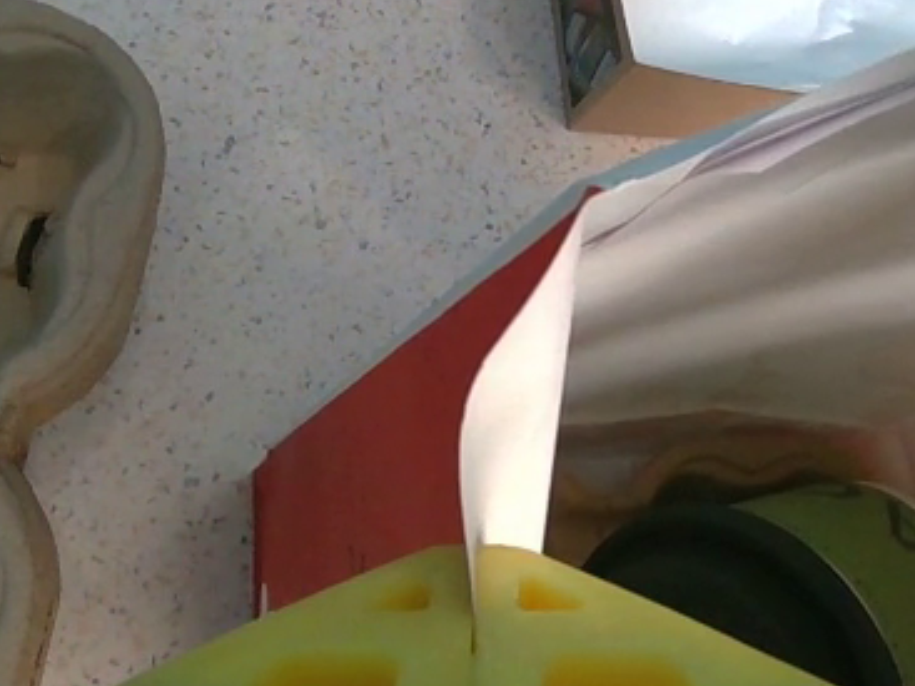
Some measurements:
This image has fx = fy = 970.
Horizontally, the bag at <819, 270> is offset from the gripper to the right.
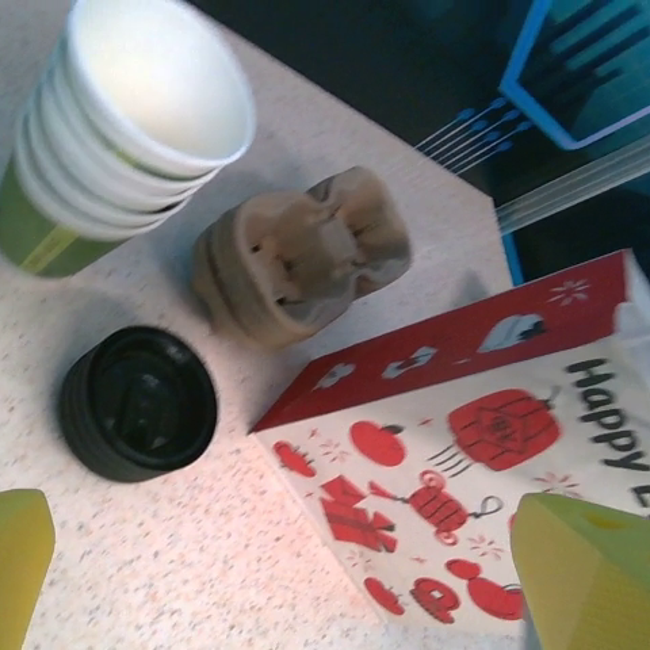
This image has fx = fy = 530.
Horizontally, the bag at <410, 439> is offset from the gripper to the right.
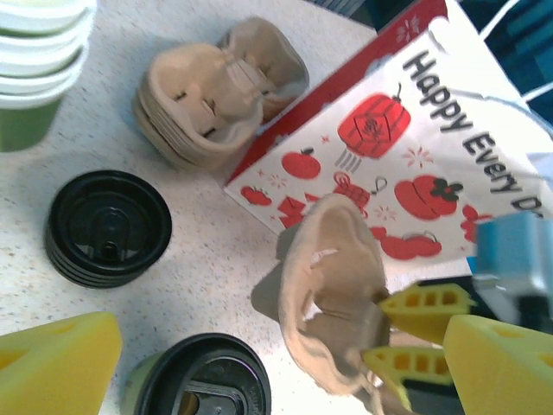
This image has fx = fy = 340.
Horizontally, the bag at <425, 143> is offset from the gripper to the right.
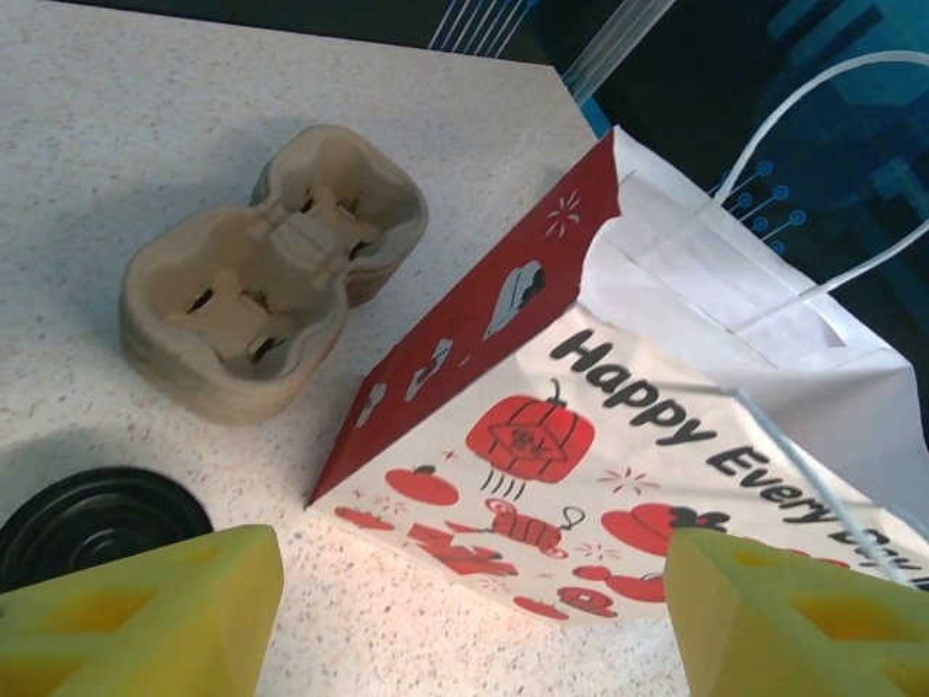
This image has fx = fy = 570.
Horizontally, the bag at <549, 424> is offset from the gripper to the right.
